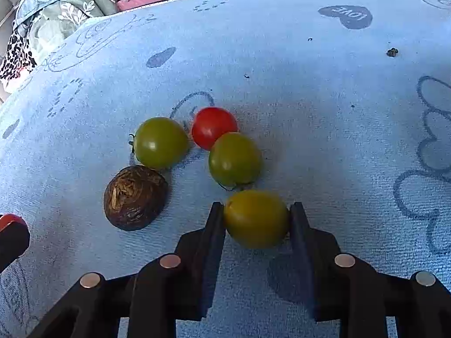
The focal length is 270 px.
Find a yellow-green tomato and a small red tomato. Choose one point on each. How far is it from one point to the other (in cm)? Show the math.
Yellow-green tomato: pixel (256, 217), depth ≈ 11.0 cm
Small red tomato: pixel (213, 122), depth ≈ 16.0 cm
Offset in the image plane ≈ 5.1 cm
Depth offset = 16.0 - 11.0 = 5.0 cm
Total distance = √(offset in the image plane² + depth offset²) = √(5.1² + 5.0²) = 7.1 cm
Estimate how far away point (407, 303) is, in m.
0.061
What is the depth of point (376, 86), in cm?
18.5
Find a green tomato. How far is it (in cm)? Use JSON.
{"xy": [162, 142], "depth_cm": 15.0}
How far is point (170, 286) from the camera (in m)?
0.069
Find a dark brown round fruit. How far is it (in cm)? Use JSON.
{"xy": [135, 195], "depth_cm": 13.4}
